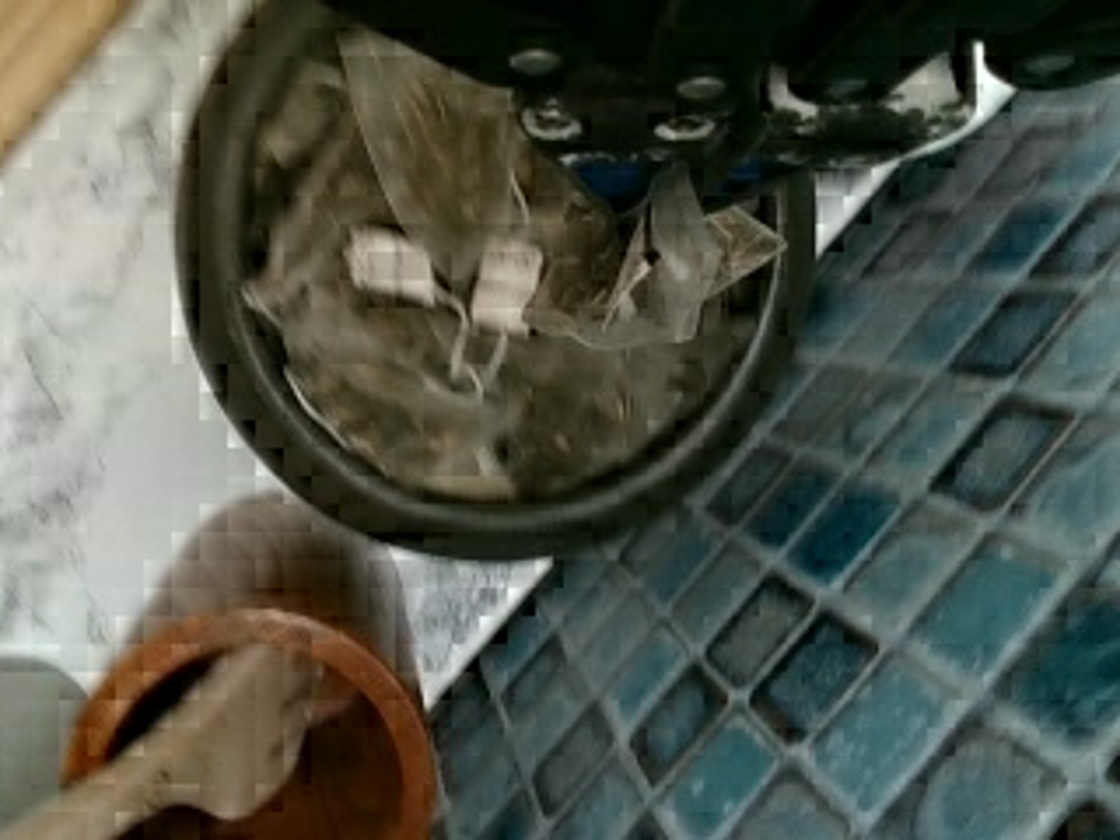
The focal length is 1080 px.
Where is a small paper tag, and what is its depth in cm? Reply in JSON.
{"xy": [512, 264], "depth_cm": 24.6}
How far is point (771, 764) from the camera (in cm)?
25.2
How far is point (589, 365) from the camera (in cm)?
25.3
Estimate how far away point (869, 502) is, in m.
0.29
